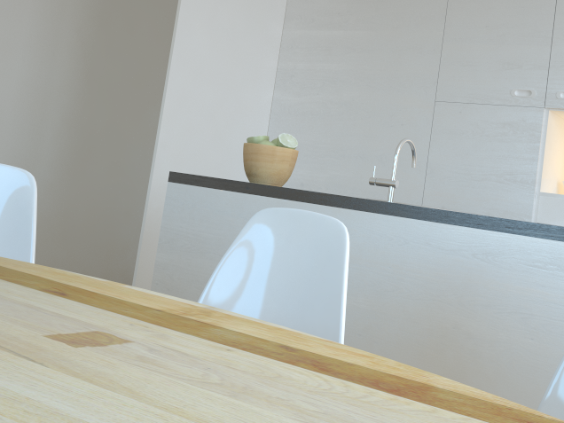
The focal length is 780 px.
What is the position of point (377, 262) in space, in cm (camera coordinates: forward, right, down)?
(244, 29, 16)

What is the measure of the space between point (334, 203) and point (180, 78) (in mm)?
1925

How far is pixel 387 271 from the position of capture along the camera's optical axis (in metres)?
2.43

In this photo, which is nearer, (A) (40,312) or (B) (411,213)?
(A) (40,312)

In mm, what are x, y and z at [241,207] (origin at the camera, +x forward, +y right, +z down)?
(2746, -140, -17)

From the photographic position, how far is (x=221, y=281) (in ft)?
5.99

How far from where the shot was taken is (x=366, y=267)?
2.46 meters

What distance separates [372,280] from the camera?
8.05ft

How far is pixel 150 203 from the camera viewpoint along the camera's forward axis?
4142mm

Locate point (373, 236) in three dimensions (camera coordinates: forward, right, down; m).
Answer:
(2.46, 0.28, 0.08)

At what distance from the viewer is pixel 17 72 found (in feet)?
16.2

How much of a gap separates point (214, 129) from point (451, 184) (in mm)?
1365

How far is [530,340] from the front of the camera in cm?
218

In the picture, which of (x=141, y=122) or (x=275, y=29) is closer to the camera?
(x=275, y=29)

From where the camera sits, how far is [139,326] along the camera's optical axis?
3.59 ft

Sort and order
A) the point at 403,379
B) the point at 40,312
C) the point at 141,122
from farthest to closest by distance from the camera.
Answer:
1. the point at 141,122
2. the point at 40,312
3. the point at 403,379

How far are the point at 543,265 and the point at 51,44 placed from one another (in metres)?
3.89

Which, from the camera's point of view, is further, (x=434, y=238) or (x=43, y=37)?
(x=43, y=37)

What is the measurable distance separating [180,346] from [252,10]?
3.86 m

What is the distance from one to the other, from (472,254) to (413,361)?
1.18 ft

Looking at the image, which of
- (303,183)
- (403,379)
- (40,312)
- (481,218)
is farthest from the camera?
(303,183)

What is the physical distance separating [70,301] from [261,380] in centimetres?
43

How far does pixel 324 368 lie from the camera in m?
1.00
